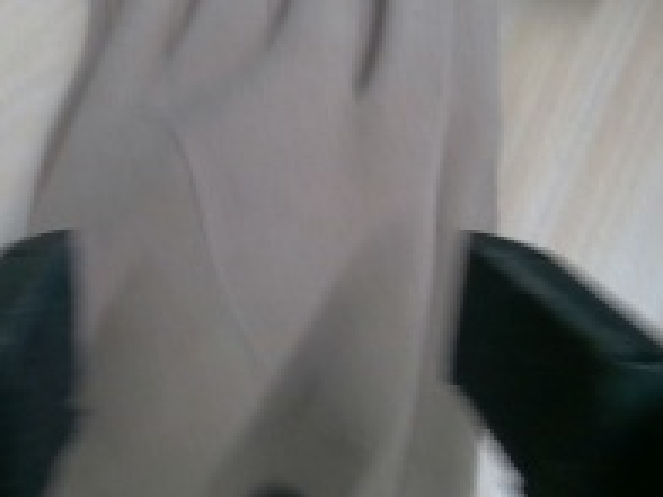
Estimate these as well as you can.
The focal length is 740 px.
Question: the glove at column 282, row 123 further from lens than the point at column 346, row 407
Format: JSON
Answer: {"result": true}

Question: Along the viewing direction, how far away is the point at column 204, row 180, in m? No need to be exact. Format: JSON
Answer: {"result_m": 0.16}

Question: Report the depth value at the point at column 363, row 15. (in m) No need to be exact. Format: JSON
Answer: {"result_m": 0.19}

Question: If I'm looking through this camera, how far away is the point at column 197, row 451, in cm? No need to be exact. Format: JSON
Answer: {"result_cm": 13}

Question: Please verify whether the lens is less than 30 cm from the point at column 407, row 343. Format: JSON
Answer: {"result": true}

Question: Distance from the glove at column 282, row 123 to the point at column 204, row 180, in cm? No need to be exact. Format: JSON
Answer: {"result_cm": 2}

